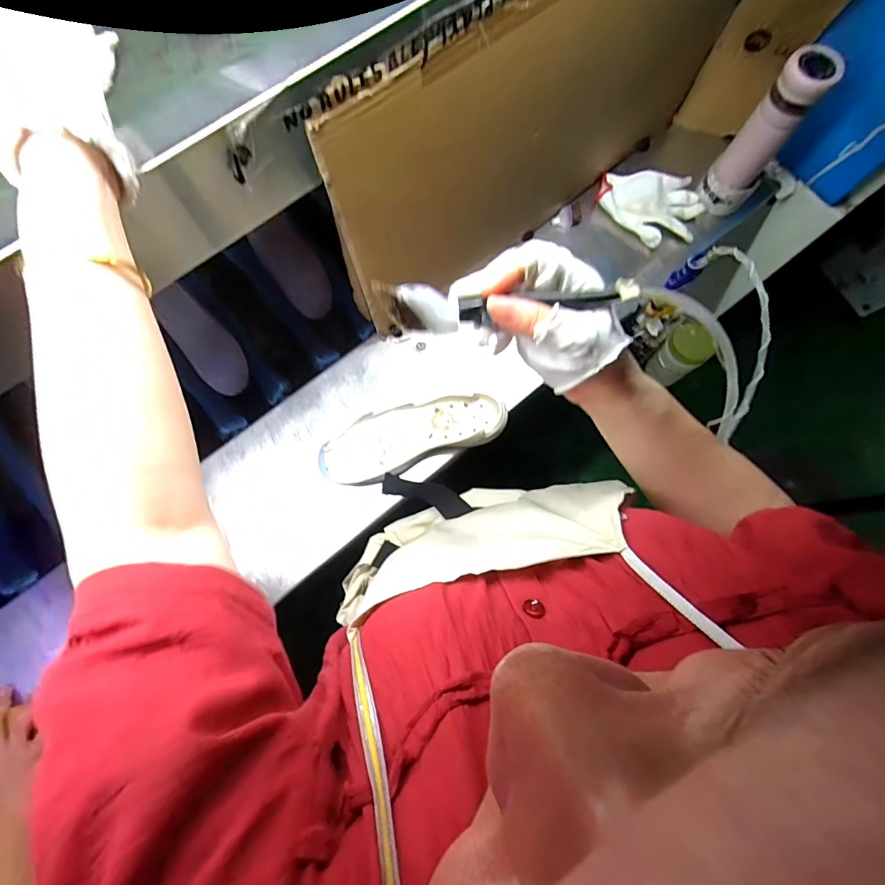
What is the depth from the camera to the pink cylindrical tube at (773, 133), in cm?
67.3
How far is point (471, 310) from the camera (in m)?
0.29
